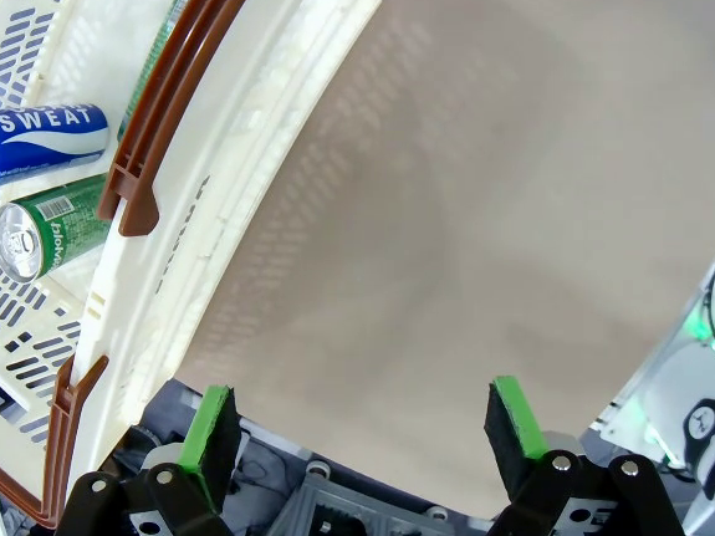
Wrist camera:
measured depth of the green can seen at 46,228 (cm) = 22.2
camera range to the blue can seen at 34,137 (cm) = 23.7
estimated depth of the spot at 121,110 (cm) = 31.6
farther of the spot at 100,438 and the spot at 335,194 = spot at 335,194
